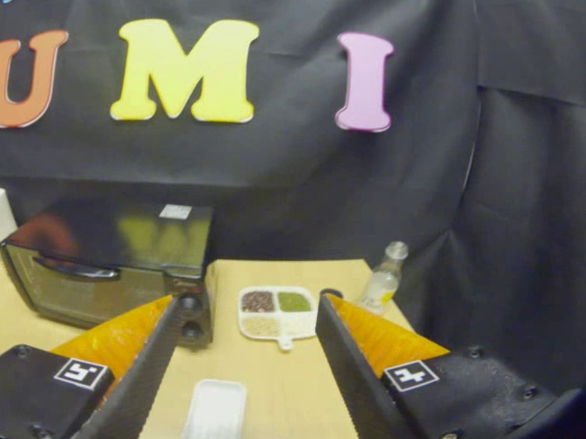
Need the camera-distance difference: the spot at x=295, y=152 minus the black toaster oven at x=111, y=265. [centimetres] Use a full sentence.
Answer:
With the black toaster oven at x=111, y=265 set to zero depth, the spot at x=295, y=152 sits at 39.1 cm.
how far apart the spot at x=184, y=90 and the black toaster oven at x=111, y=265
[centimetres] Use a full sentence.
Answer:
The black toaster oven at x=111, y=265 lies at a distance from the spot at x=184, y=90 of about 50.5 cm.
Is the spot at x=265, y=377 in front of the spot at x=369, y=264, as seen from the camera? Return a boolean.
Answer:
True
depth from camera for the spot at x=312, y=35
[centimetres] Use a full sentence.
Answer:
The depth of the spot at x=312, y=35 is 58.9 cm.
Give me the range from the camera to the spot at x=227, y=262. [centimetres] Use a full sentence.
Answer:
The camera depth at the spot at x=227, y=262 is 69.3 cm.
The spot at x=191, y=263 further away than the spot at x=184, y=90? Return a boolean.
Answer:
False
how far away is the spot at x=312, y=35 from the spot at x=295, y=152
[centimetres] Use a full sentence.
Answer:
As the crow flies, the spot at x=295, y=152 to the spot at x=312, y=35 is 36.0 cm.
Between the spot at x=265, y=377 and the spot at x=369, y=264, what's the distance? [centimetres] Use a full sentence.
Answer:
The direct distance between the spot at x=265, y=377 and the spot at x=369, y=264 works out to 61.2 cm.
